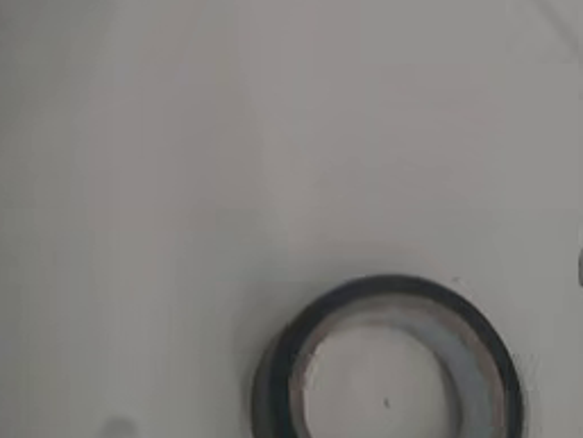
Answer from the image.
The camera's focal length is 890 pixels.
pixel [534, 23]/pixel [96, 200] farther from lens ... pixel [534, 23]
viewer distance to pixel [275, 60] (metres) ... 0.21
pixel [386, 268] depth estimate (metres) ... 0.20
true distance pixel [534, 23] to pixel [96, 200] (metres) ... 0.12
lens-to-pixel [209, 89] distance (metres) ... 0.20
